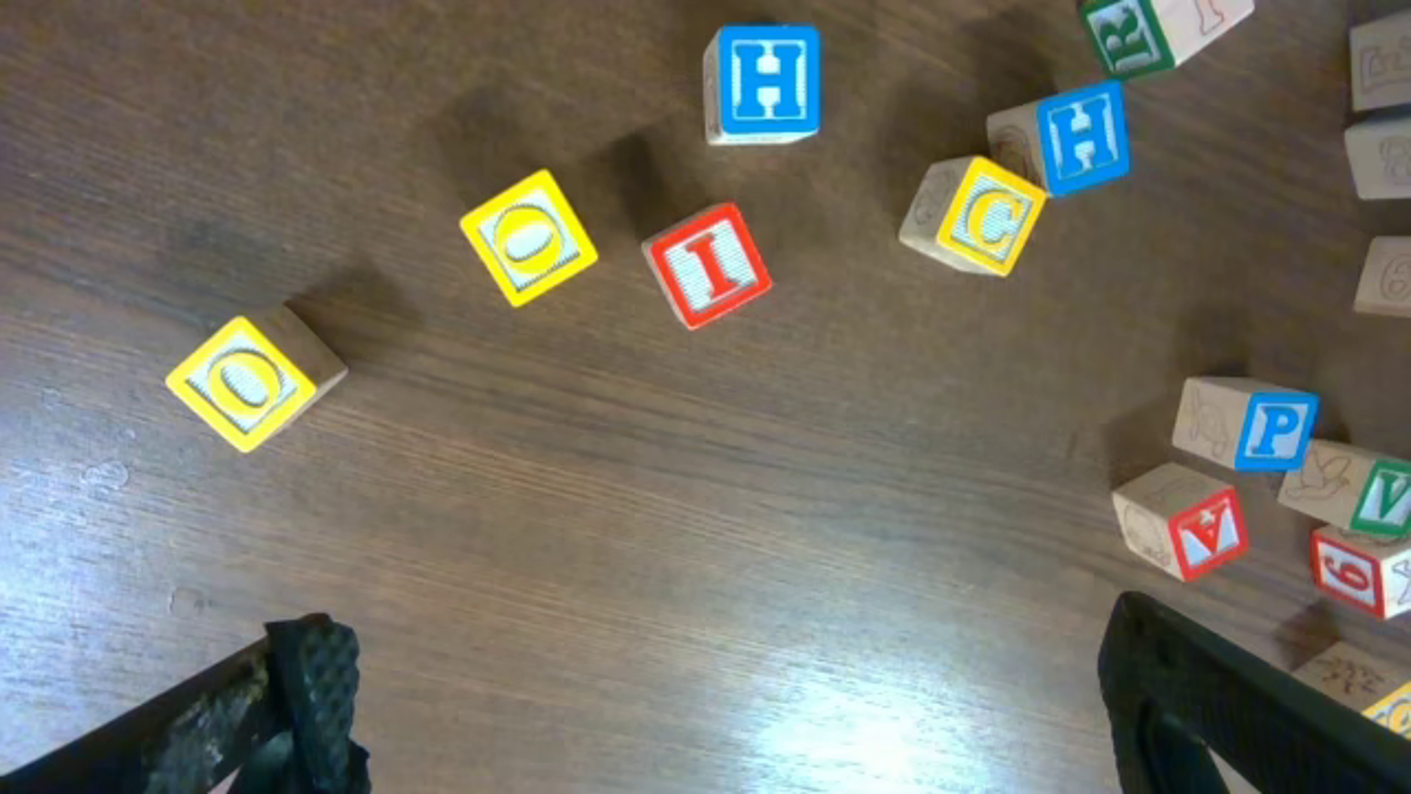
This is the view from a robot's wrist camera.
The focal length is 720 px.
Can you estimate how far the blue-lettered cube at [1061, 142] is from the wooden cube at [261, 371], in centimetres? Reply in plain English.
Answer: Just about 25.7 centimeters.
Measure the width of the wooden cube at [261, 371] from the image. [centimetres] Reply in plain English.
Answer: Looks like 3.9 centimeters.
width of the adjacent red-lettered cube at [702, 254], in centimetres? Reply in plain English.
Answer: Best guess: 3.1 centimeters.
